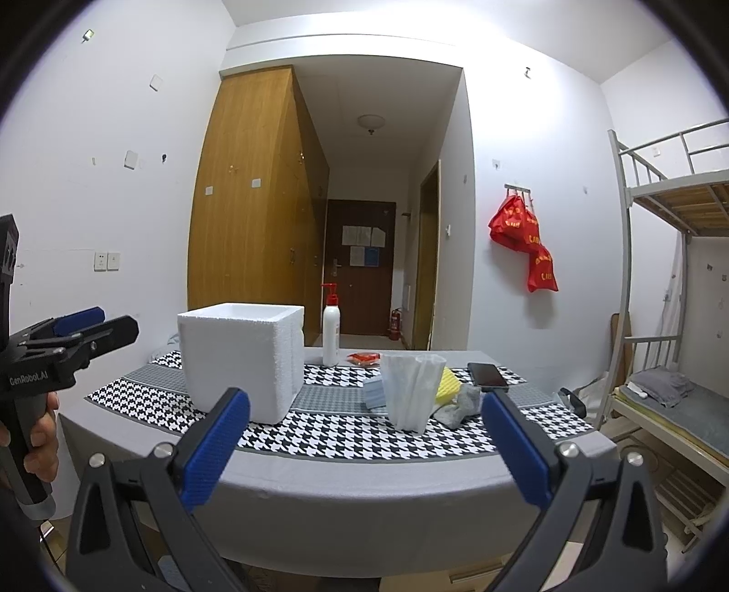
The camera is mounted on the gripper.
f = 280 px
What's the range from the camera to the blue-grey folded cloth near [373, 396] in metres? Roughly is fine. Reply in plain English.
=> The camera is separated from the blue-grey folded cloth near [373, 396] by 0.46 m.
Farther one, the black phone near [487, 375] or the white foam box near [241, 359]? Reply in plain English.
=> Of the black phone near [487, 375] and the white foam box near [241, 359], the one with the larger depth is the black phone.
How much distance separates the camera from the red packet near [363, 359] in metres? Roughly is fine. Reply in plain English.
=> The red packet near [363, 359] sits 0.68 m from the camera.
